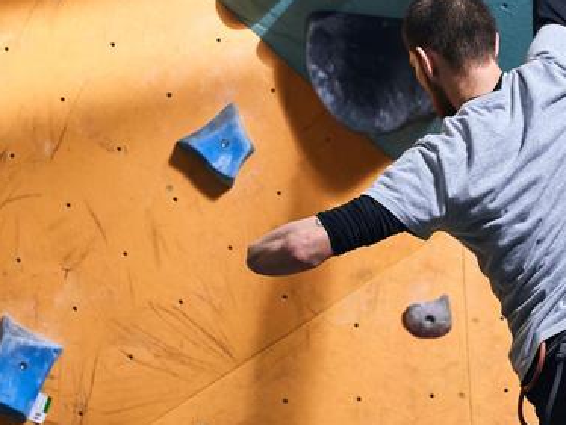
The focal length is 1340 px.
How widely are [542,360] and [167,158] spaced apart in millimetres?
1114

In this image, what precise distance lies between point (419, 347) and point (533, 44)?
3.02 feet

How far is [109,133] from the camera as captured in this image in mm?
2944

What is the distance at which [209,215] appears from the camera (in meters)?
2.96

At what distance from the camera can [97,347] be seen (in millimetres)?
2955

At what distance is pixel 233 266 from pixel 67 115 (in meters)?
0.49

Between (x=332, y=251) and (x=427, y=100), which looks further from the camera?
(x=427, y=100)

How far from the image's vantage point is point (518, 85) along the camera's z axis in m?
2.20

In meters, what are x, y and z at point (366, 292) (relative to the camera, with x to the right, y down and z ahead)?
(0.19, 0.18, 3.00)

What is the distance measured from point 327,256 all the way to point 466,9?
52 centimetres

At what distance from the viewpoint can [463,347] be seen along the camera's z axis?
300 centimetres

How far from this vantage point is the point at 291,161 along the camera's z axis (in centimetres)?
296

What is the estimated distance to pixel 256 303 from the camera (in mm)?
2982

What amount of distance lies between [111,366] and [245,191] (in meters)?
0.49

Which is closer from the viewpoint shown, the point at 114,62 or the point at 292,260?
the point at 292,260

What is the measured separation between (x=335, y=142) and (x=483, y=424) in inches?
28.4

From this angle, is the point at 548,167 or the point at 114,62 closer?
the point at 548,167

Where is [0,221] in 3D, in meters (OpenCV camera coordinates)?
(-0.61, 0.02, 2.93)

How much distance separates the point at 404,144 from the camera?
296 cm

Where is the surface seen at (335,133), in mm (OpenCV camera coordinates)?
(116, -174, 2965)

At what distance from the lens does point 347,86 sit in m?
2.93
